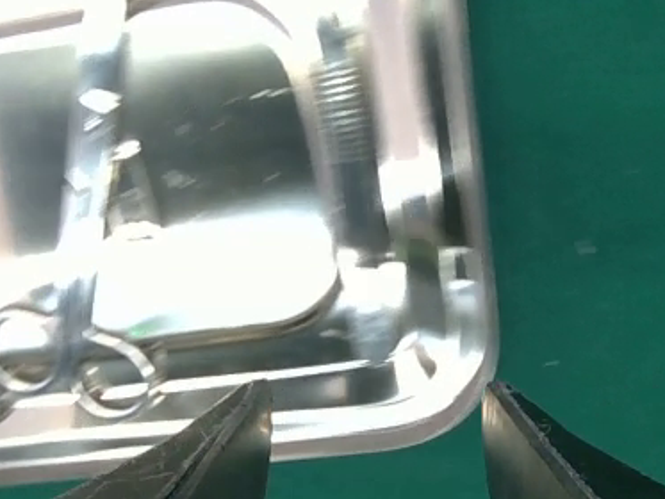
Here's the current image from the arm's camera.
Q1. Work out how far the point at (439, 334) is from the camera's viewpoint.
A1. 19.5 cm

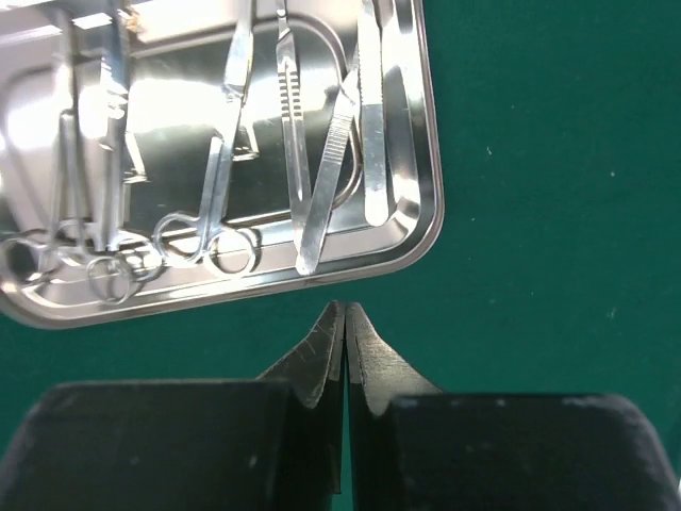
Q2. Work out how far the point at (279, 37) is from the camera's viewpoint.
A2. 19.0 cm

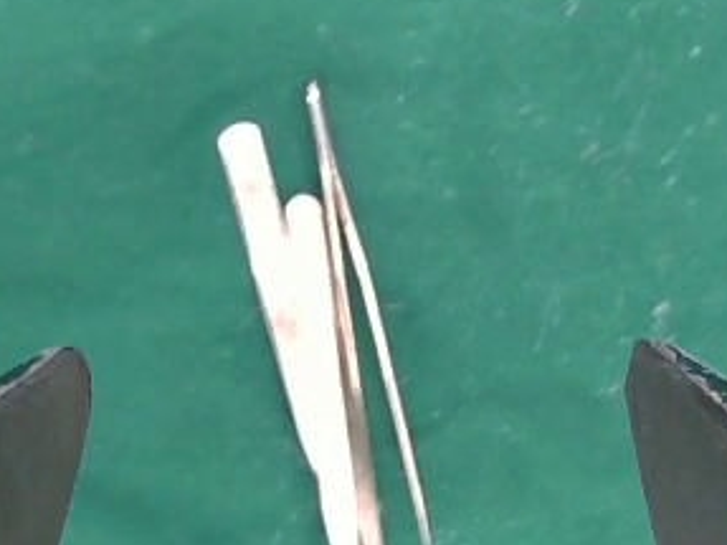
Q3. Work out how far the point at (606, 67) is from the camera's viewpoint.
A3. 25.0 cm

